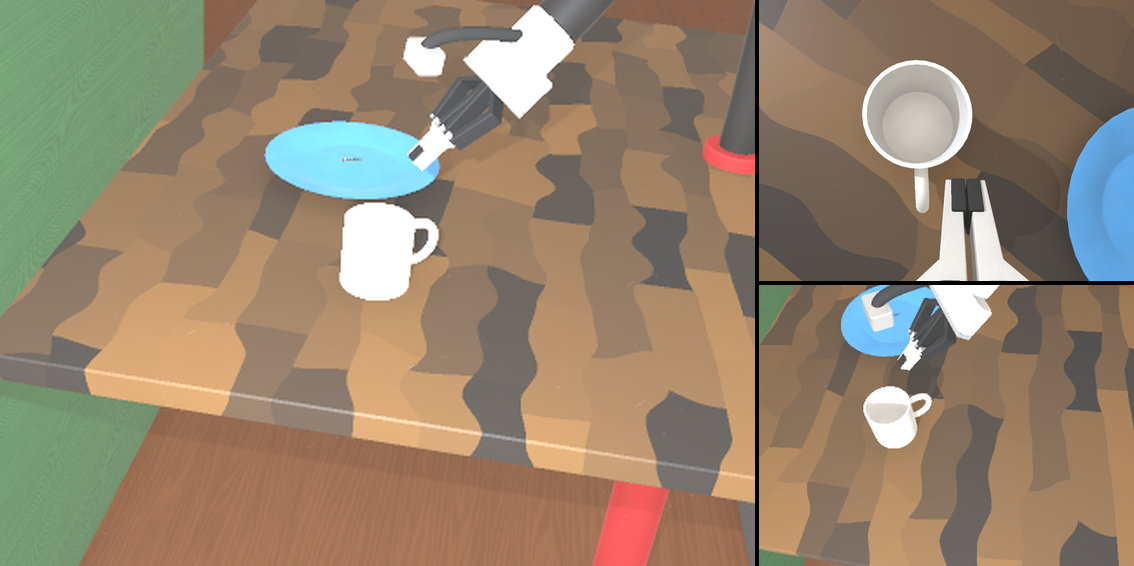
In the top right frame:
What is the direct line distance between the mug at <917, 118> and the point at <788, 132>? Report lengths in inches.
Answer:
4.7 inches
Where along the depth axis is the mug at <917, 118>, counting from the camera? Report lengths in inches.
Answer:
9.3 inches
the depth at the point at <779, 130>? Report lengths in inches.
Answer:
8.8 inches
From the camera, how far is the point at <1125, 180>? Report lengths in inches.
Answer:
10.2 inches
Camera distance of the point at <1064, 156>? Report lengths in inches.
Answer:
10.1 inches
